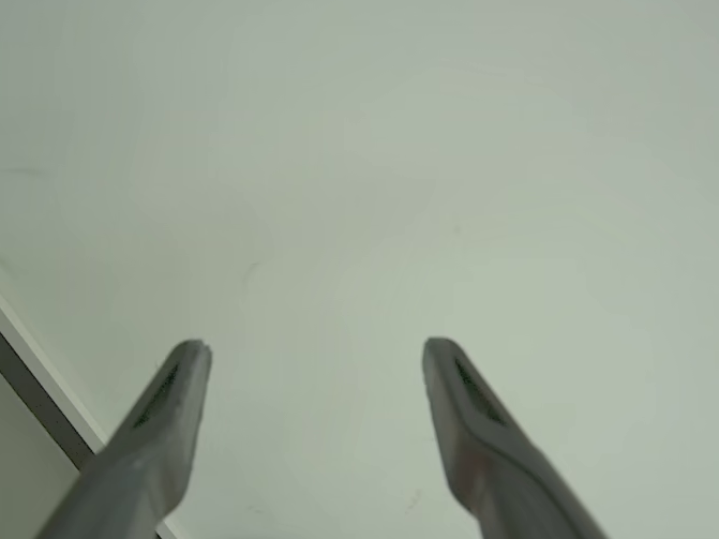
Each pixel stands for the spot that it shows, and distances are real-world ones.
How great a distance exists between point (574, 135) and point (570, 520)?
588 millimetres

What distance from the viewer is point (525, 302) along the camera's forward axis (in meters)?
0.659

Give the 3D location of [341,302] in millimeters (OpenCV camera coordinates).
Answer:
(-23, 41, 640)

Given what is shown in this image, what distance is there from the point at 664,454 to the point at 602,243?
356 millimetres

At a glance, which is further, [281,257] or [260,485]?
[260,485]

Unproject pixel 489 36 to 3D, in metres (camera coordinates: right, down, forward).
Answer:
(0.126, -0.229, 0.548)

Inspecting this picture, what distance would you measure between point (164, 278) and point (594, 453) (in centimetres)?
63.8

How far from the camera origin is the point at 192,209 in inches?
22.94

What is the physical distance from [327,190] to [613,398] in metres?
0.476

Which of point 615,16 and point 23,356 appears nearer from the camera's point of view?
point 615,16

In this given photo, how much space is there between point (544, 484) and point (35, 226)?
64.9 cm

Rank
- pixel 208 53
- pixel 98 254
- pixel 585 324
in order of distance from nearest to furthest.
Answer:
pixel 208 53
pixel 98 254
pixel 585 324

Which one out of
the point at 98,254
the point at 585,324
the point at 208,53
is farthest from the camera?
the point at 585,324

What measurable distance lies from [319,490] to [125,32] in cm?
63.7

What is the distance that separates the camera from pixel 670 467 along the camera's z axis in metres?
0.773

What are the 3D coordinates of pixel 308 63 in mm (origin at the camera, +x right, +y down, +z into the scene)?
(-53, -207, 541)

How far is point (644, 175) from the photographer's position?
0.612 m

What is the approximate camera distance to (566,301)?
663mm

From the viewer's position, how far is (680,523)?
818 mm

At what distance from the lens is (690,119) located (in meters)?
0.592

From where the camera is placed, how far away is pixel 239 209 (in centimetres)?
58.7

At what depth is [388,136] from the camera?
57.4 centimetres

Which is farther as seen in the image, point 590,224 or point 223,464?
point 223,464
